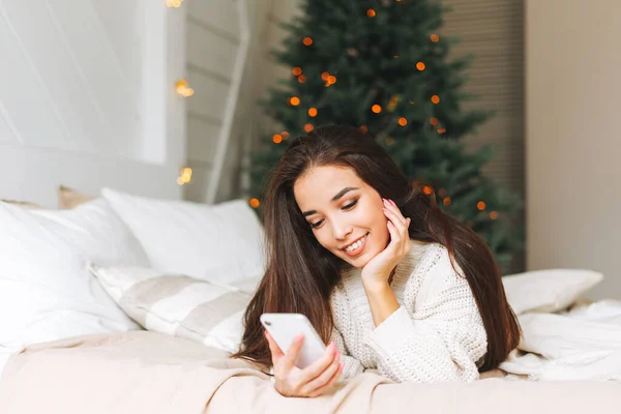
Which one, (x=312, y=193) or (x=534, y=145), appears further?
(x=534, y=145)

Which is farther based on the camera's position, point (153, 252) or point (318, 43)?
point (318, 43)

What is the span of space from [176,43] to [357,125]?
96cm

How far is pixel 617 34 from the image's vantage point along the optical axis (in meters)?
3.48

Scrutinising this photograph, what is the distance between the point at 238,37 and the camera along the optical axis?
3789mm

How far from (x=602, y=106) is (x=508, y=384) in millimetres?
2919

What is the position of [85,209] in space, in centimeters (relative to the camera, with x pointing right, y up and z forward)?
(-61, -1, 185)

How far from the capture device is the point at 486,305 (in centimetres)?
133

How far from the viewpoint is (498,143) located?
4402 millimetres

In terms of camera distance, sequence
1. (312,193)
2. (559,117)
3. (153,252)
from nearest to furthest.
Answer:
(312,193) → (153,252) → (559,117)

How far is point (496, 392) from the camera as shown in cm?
103

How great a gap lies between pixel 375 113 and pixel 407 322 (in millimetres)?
2201

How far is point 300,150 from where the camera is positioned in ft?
4.53

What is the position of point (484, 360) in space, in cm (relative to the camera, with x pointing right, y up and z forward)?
(36, -31, 139)

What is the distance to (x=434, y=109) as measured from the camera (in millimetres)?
3283

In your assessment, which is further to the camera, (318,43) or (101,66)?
(318,43)

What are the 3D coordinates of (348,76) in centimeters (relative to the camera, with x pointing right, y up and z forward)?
(18, 63, 329)

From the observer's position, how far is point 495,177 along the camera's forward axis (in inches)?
173

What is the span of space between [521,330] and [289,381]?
627mm

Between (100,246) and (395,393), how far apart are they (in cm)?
98

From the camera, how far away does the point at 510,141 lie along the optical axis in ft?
14.5

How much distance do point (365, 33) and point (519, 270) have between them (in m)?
1.97

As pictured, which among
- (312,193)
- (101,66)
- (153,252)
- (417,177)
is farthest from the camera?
(417,177)
